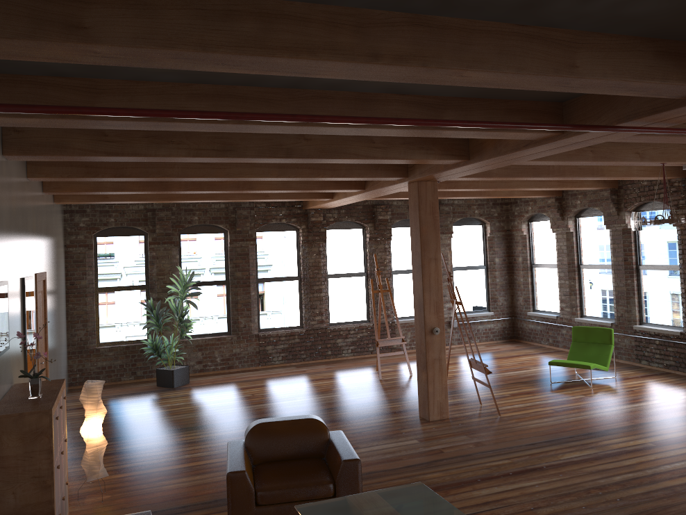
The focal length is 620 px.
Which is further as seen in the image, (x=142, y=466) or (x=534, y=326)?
(x=534, y=326)

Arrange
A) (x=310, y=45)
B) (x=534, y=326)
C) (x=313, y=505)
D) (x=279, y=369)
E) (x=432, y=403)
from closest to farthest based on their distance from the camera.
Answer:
(x=310, y=45) → (x=313, y=505) → (x=432, y=403) → (x=279, y=369) → (x=534, y=326)

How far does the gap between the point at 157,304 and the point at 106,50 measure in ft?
27.9

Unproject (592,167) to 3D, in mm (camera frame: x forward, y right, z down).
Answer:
(8902, 3629, -1313)

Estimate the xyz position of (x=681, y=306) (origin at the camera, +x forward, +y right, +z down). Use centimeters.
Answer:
(1012, 553, 80)

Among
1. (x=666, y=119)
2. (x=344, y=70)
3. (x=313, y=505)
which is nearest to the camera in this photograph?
(x=344, y=70)

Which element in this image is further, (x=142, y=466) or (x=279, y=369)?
(x=279, y=369)

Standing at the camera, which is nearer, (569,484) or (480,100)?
(480,100)

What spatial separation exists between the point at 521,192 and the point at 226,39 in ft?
33.2

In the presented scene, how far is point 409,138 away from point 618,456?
12.8 ft

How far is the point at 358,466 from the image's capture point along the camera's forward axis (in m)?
4.99

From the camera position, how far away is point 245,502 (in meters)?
4.83

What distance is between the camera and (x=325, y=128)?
4447mm

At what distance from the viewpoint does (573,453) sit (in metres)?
6.57

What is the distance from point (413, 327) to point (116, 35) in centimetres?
1129

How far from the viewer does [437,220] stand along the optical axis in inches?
316

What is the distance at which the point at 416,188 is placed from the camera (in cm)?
795

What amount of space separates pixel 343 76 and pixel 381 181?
18.3 feet

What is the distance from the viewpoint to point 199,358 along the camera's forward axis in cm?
1172

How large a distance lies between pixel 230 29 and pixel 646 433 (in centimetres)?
666

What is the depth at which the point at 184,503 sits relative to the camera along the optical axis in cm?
569

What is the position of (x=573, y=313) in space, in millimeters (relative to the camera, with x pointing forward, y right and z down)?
(12340, 4584, 1116)

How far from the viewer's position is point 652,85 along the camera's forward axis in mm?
3595
